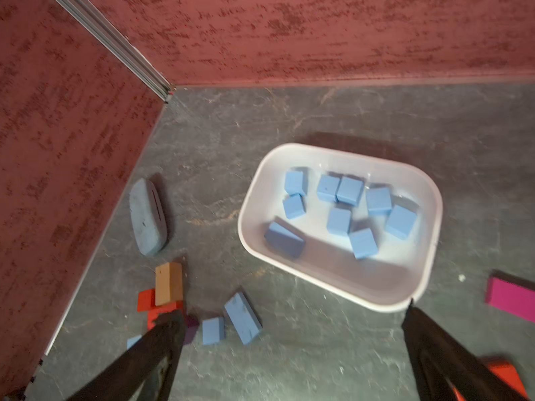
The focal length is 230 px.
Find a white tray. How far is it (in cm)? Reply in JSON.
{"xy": [321, 282], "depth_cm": 26.2}
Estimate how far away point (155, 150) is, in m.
0.541
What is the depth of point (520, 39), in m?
0.304
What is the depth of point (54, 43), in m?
0.442
